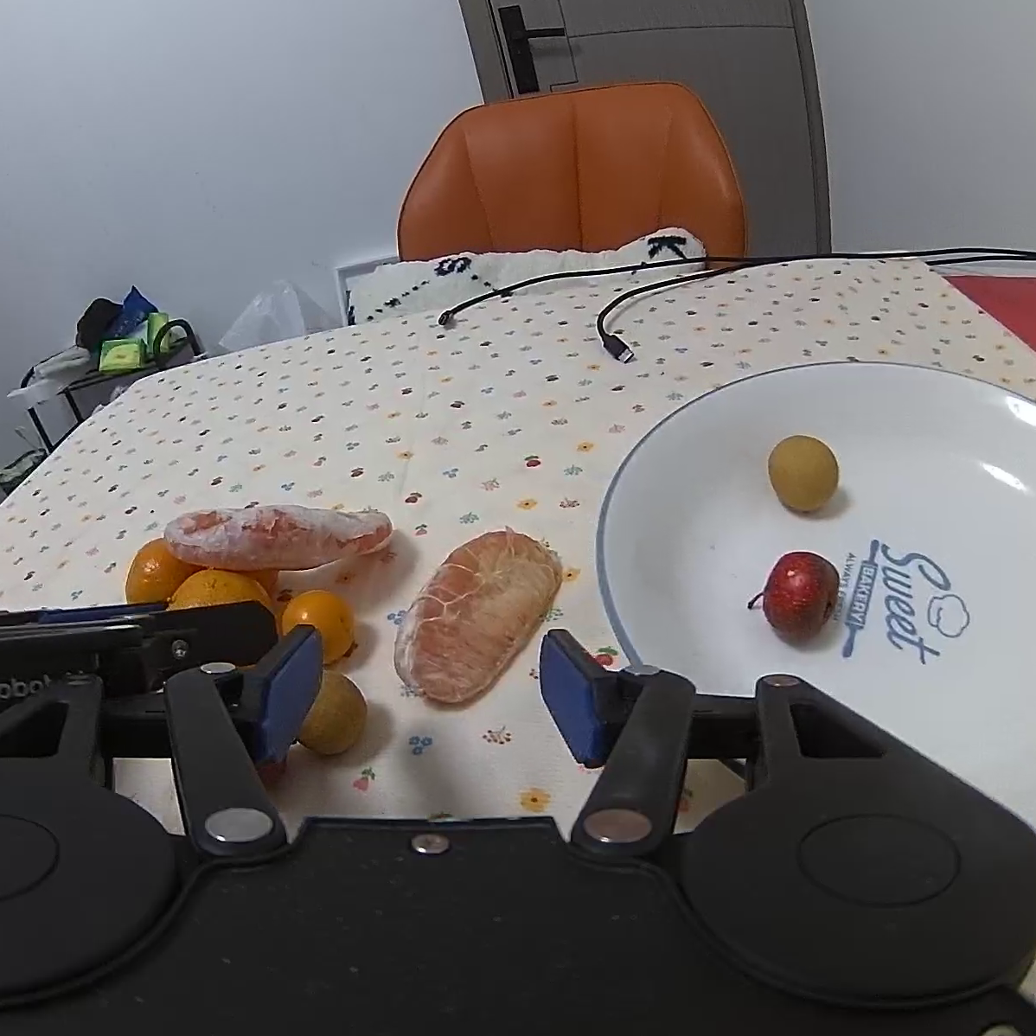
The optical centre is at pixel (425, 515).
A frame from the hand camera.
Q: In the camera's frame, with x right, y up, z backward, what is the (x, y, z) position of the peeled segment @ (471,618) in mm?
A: 13, -41, -198
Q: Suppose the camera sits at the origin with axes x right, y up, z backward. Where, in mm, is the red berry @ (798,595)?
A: 101, -30, -155
